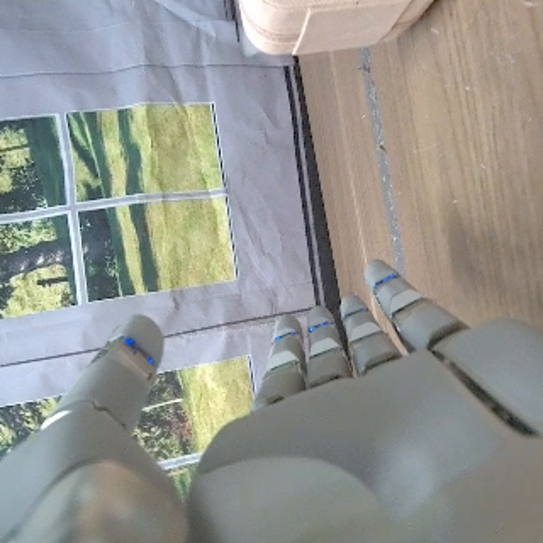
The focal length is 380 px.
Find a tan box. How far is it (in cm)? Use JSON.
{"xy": [307, 16], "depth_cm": 16.9}
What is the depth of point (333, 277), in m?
0.58
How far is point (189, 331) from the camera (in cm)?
51.9
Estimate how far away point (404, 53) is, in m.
0.24
